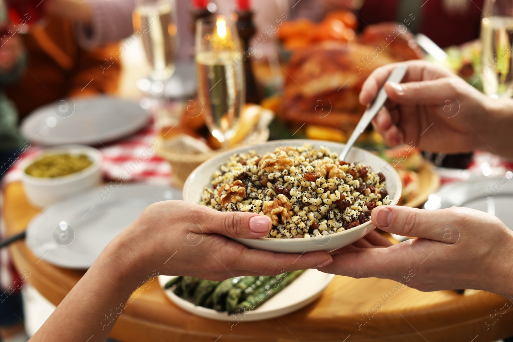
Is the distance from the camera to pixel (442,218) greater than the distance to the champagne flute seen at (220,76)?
Nope.
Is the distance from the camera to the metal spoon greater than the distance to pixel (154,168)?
Nope.
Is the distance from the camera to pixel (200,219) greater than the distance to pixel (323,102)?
Nope.
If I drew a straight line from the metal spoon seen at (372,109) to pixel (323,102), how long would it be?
24.6 centimeters.
